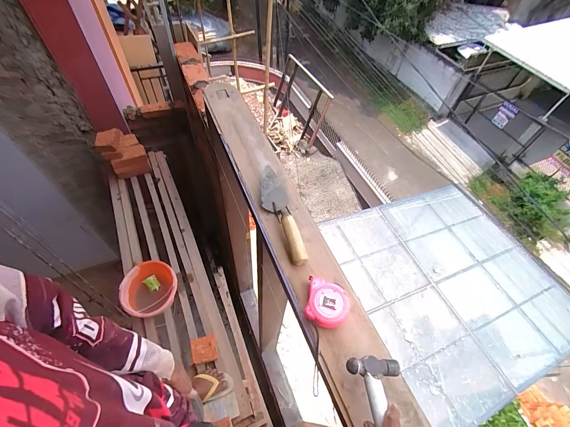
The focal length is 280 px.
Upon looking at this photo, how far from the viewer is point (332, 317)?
1.752 feet

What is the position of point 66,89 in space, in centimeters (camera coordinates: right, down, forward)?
(-133.7, -75.7, 172.3)

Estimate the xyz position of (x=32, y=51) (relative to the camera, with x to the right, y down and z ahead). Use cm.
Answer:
(-135.3, -86.9, 151.1)

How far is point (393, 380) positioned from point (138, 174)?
195.0 centimetres

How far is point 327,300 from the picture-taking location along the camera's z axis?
54.9cm

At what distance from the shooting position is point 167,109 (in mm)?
2144

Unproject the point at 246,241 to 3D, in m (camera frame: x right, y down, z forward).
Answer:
(-0.277, 0.207, 2.026)

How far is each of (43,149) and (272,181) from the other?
212.2 cm

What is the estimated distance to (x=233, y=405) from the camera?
1172 mm

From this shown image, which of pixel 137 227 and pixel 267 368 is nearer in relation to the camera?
pixel 137 227

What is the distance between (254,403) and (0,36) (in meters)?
2.18

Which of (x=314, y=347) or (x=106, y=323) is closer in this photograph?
(x=106, y=323)

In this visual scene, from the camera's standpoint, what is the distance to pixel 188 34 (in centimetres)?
176.5

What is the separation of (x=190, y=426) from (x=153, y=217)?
183.8cm

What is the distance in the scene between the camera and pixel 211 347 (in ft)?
4.25

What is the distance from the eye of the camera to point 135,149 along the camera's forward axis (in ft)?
6.35

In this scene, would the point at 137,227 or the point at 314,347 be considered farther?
the point at 137,227

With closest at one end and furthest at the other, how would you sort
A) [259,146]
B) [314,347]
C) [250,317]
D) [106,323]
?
[106,323] → [314,347] → [259,146] → [250,317]

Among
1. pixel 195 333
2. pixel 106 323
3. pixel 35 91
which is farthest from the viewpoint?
pixel 35 91

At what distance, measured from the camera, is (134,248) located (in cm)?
180.1

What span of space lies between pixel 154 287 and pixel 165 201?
0.79 metres

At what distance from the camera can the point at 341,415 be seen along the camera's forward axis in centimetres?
48.2

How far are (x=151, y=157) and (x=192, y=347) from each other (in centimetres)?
141.8
